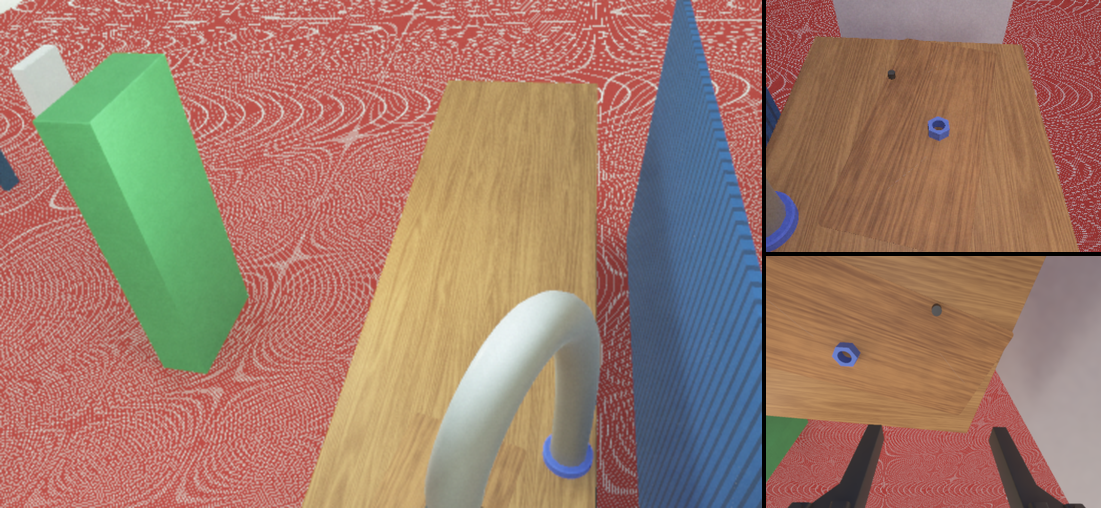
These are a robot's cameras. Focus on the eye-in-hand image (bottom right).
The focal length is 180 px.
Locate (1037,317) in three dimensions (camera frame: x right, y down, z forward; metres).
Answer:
(0.346, -0.215, 0.581)

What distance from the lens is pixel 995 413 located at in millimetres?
1470

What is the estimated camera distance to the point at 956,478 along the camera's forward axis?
216.4 cm

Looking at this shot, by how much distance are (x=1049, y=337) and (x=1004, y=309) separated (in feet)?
1.046

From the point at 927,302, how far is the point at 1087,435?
427 mm

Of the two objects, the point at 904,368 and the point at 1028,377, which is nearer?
the point at 904,368

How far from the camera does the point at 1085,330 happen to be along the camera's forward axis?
0.406m

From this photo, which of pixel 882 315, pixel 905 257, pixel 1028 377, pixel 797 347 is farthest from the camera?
pixel 1028 377

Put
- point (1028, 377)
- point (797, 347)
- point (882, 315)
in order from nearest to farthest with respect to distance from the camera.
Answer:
point (882, 315), point (797, 347), point (1028, 377)

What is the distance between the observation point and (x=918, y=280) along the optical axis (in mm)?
265

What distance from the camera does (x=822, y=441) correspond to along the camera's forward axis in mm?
1652

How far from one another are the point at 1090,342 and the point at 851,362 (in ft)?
1.679

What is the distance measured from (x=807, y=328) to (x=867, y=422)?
25.6 cm

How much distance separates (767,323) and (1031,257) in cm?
43.2

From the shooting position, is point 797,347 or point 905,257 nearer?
point 905,257

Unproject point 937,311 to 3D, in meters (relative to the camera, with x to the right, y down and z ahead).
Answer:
(0.006, -0.112, 0.277)

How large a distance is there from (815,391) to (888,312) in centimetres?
25.0

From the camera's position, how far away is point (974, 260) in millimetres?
250

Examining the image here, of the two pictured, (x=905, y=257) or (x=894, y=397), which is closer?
(x=905, y=257)

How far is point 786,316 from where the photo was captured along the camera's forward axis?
29.2 centimetres

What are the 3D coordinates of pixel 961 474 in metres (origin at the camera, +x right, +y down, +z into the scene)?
(0.334, 1.112, 2.108)

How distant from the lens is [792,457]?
1.804 meters

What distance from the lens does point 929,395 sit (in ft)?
1.322
